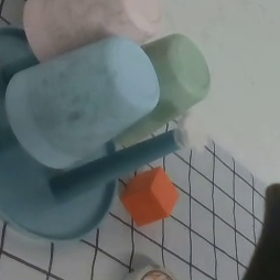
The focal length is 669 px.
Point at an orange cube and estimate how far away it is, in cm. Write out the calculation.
Location: (147, 196)
Edges: (128, 211), (172, 182)
Span in the image = √((172 - 128)² + (211 - 182)²) = 53 px
True span ≈ 4.7 cm
Distance from the camera = focal length × true span / span in the image = 669 × 4.7 / 53 = 59.3 cm
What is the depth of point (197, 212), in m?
0.694
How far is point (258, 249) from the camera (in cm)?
9.2
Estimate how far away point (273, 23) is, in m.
0.683
